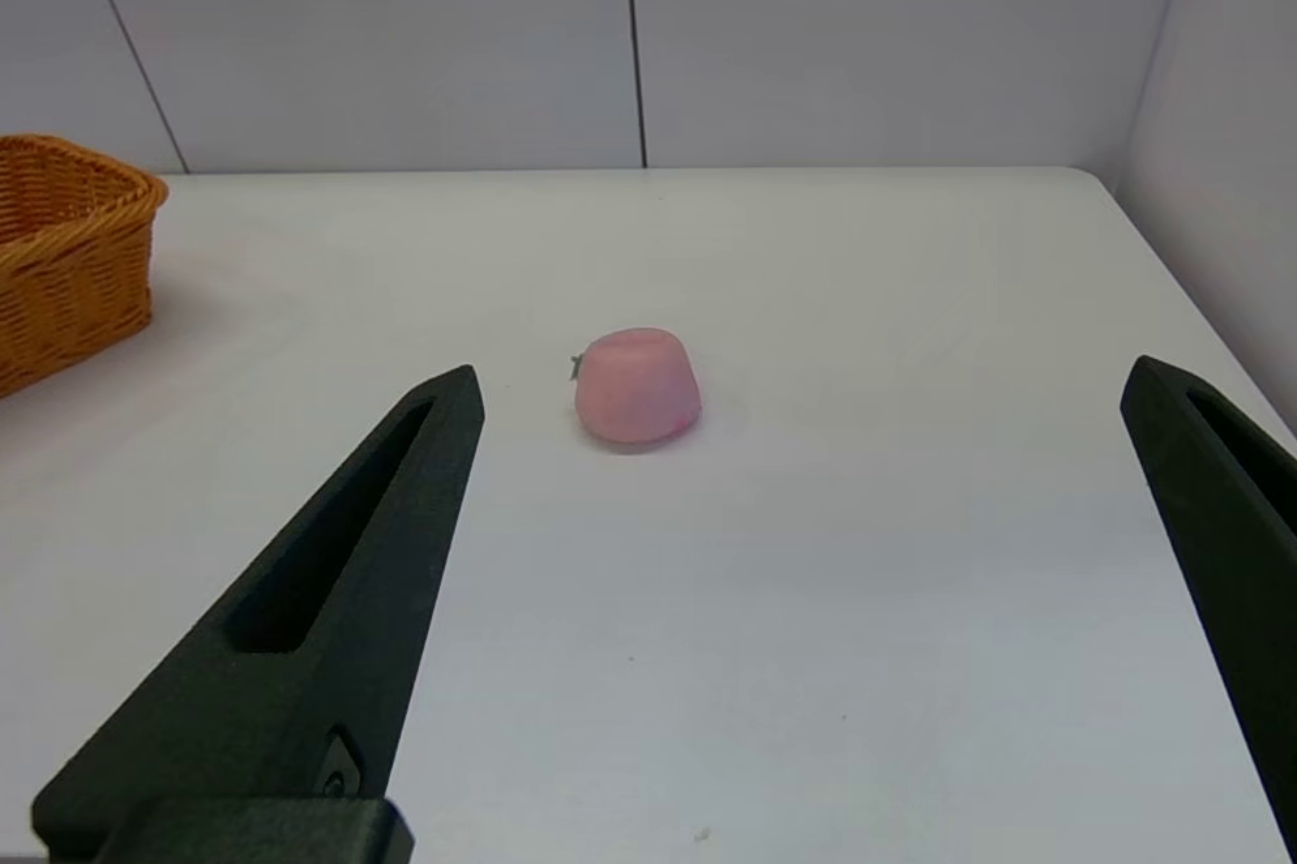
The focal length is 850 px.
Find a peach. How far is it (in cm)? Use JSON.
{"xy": [637, 386], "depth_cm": 42.7}
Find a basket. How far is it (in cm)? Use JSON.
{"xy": [4, 264], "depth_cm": 46.1}
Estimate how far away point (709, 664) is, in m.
0.346
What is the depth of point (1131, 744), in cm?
30.9
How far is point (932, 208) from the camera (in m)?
0.637
